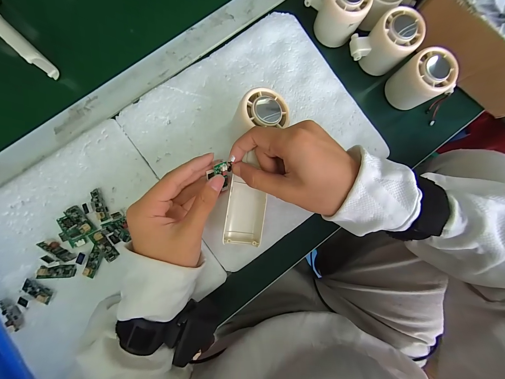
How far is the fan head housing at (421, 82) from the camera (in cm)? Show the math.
Opposite edges: (384, 93), (457, 63)
True size: about 10.3 cm
Size in pixels = sqrt((457 - 384)^2 + (93 - 63)^2) = 79 px
Focal length: about 210 px
Distance = focal length * true size / size in pixels = 210 * 10.3 / 79 = 27.4 cm
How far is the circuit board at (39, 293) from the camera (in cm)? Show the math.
Opposite edges: (23, 283), (51, 298)
True size: about 3.6 cm
Size in pixels = sqrt((51 - 23)^2 + (298 - 283)^2) = 32 px
Distance = focal length * true size / size in pixels = 210 * 3.6 / 32 = 23.6 cm
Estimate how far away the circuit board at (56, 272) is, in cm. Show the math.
Opposite edges: (36, 272), (76, 270)
True size: about 4.5 cm
Size in pixels = sqrt((76 - 36)^2 + (272 - 270)^2) = 40 px
Distance = focal length * true size / size in pixels = 210 * 4.5 / 40 = 23.6 cm
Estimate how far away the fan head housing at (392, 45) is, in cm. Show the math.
Opposite edges: (355, 61), (421, 15)
True size: about 10.2 cm
Size in pixels = sqrt((421 - 355)^2 + (61 - 15)^2) = 80 px
Distance = focal length * true size / size in pixels = 210 * 10.2 / 80 = 26.8 cm
